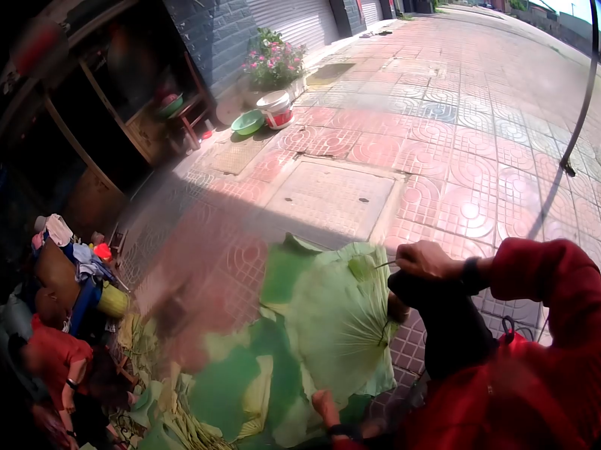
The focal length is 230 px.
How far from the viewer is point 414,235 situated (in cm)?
98.1

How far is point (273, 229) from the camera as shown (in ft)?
4.186

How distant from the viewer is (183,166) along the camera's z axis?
221.5 cm

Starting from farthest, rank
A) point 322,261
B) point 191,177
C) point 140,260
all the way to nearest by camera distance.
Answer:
point 191,177, point 140,260, point 322,261

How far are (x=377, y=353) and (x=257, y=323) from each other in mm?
532

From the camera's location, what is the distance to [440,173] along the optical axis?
113.6cm

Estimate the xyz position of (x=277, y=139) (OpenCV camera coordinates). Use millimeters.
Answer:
(-200, -717, 1852)

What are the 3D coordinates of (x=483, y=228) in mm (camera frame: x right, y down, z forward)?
(914, 23, 888)

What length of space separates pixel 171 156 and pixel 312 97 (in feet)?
5.685

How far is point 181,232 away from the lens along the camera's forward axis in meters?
1.585

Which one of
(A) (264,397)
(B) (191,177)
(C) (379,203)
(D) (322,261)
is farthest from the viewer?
(B) (191,177)

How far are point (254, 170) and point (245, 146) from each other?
0.451m

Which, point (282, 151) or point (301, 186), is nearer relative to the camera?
point (301, 186)

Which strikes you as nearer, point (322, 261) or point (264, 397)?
point (264, 397)

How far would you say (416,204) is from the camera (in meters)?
1.063

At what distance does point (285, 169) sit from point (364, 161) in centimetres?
54.4

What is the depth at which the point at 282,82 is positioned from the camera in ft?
6.692

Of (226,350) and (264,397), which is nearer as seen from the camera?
(264,397)

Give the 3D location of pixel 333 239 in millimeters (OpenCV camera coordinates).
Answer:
(160, 70, 1103)

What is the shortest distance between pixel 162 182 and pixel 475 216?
2.865 meters

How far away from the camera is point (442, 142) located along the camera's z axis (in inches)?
49.84

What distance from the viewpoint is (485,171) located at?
1.050m

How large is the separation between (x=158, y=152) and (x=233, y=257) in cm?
201.5
